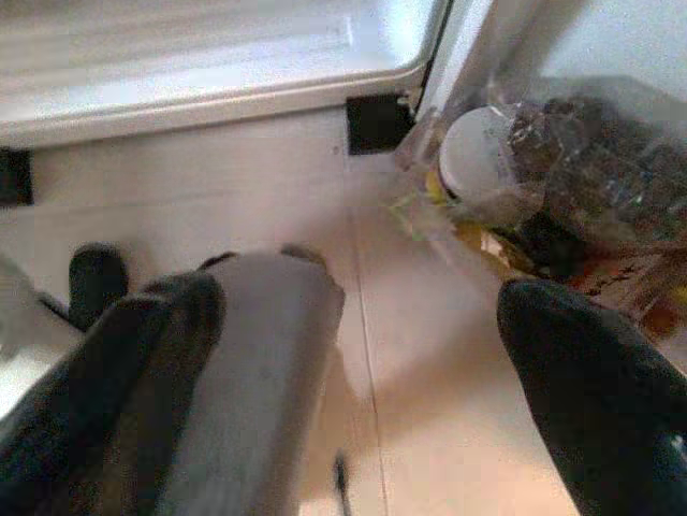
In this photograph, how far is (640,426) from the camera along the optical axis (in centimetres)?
6.1

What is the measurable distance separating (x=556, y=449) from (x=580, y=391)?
0.049 feet

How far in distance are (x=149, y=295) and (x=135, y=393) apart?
21mm

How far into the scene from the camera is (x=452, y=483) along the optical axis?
54.3cm

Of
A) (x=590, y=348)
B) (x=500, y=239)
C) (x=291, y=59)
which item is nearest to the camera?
(x=590, y=348)

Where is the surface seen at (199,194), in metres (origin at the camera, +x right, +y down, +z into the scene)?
(-0.190, -0.077, 0.570)

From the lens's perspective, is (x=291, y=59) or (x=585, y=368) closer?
(x=585, y=368)

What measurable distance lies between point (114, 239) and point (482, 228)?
48.6cm

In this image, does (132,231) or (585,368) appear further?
(132,231)

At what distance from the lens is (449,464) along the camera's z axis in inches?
21.45

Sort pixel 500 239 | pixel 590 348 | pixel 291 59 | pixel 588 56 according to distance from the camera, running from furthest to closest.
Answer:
pixel 291 59
pixel 500 239
pixel 588 56
pixel 590 348

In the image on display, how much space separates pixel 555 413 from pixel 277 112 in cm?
53.3

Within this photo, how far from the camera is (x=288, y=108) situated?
1.786 feet

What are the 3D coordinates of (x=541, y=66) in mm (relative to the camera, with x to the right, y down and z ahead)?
(125, -118, 275)

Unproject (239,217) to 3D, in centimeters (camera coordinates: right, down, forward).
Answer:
(-13.6, -4.5, 56.8)

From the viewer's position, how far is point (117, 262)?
562 millimetres

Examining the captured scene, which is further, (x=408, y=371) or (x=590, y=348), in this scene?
(x=408, y=371)

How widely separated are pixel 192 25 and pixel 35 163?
0.31 metres

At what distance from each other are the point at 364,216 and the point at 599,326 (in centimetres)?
49.1

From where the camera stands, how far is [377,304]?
0.56m

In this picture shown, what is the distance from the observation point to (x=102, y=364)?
0.06m

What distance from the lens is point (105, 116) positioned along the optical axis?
495 mm

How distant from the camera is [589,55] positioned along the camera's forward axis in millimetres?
241
